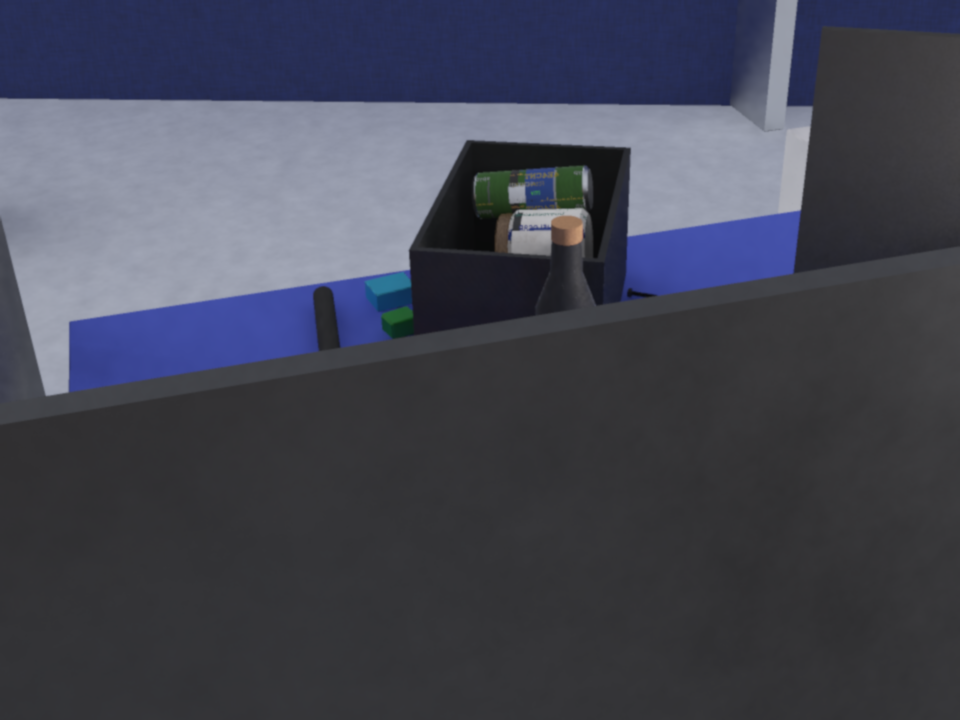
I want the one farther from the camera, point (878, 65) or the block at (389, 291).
It would be the block at (389, 291).
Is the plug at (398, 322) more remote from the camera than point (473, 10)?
No.
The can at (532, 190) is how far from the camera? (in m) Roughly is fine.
Maybe 1.4 meters.
